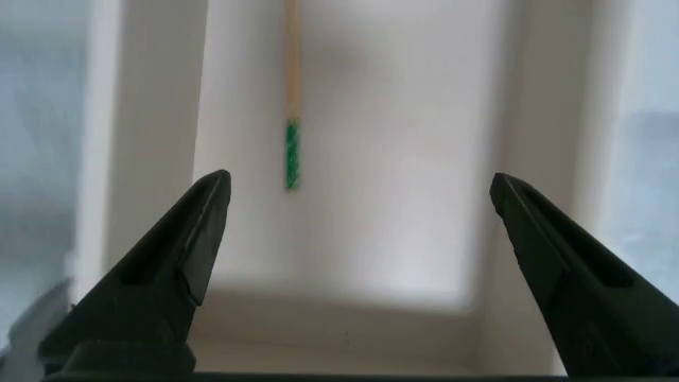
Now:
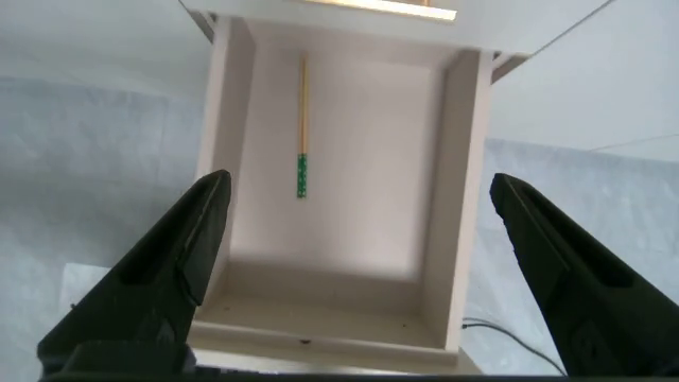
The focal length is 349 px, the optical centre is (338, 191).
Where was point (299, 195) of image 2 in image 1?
[289, 186]
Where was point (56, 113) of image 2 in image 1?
out of view
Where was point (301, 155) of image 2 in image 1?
[291, 121]
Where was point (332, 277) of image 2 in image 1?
[343, 310]
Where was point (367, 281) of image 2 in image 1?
[397, 316]
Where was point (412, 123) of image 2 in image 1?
[460, 71]
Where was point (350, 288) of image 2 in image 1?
[371, 326]
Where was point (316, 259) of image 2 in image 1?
[318, 283]
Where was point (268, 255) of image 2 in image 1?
[246, 279]
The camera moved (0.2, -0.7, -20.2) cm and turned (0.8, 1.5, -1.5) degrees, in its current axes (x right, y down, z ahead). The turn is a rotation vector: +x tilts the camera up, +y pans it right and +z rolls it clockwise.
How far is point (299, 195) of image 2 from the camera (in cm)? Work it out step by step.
Same point in image 1: (289, 186)
Lens distortion: small
Without the rotation = (289, 186) rotated by (-0.8, -1.5, 1.5) degrees = (280, 189)
Disparity in x = 280 - 299 = -19 px
Pixels from centre = 280 - 338 = -58 px
Depth = (focal length · move right - pixels from centre · move ahead) / disparity = (349 · 0.2 - (-58) · (-20.2)) / (-19) = (69.8 - 1171.6) / (-19) = -1101.8 / (-19) = 58.0 cm
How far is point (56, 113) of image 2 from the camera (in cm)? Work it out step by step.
Same point in image 1: out of view, so can't triangulate
Estimated depth ≈ 94.4 cm
